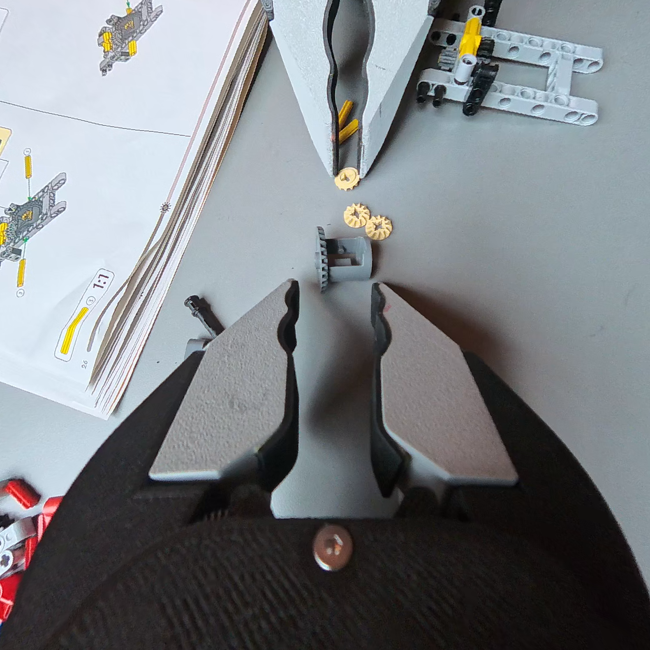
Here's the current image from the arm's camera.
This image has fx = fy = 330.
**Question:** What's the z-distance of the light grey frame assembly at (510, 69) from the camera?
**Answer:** 16.8 cm

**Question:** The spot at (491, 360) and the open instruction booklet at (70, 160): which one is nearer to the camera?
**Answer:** the spot at (491, 360)

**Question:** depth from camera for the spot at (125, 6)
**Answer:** 20.8 cm

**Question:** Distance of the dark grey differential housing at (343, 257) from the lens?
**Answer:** 15.0 cm

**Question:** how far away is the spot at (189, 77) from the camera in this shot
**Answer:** 18.5 cm

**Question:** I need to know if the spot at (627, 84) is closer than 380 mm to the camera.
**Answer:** yes

